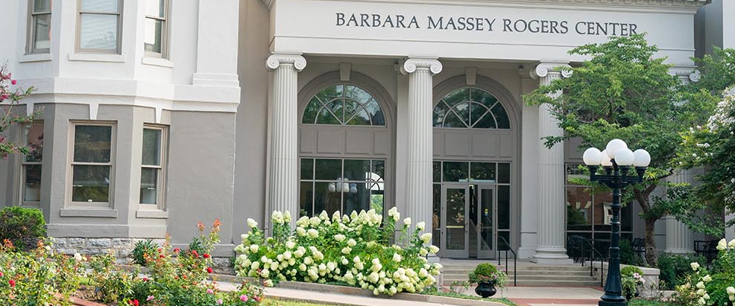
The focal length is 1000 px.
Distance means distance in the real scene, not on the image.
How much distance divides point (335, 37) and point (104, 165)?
9467 mm

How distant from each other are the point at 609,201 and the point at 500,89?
5.23 metres

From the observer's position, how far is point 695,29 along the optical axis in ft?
105

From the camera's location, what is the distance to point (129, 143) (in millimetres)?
22021

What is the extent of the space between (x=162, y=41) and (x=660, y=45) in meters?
15.4

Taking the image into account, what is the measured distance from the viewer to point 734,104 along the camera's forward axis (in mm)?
15326

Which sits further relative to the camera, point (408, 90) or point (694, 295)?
point (408, 90)

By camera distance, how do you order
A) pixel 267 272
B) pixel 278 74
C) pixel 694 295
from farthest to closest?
pixel 278 74 → pixel 694 295 → pixel 267 272

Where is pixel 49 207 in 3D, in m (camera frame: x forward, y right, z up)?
(21.51, -6.83, -1.17)

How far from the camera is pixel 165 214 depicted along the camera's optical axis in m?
22.7

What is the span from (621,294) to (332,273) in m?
6.23

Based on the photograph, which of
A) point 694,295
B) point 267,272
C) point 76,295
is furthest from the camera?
point 694,295

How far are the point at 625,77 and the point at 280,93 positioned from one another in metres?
9.82

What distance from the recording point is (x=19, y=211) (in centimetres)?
2088

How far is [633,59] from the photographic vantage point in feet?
88.9

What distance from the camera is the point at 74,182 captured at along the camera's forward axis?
2189 cm

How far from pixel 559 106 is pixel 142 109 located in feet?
38.4

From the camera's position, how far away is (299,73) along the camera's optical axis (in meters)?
32.0

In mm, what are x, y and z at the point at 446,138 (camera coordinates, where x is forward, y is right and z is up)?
(32716, 2610, 491)

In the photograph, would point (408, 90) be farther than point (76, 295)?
Yes

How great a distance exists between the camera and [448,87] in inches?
1293

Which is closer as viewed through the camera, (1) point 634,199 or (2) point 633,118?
(2) point 633,118

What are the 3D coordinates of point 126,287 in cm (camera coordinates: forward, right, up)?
(1330, -320, -178)
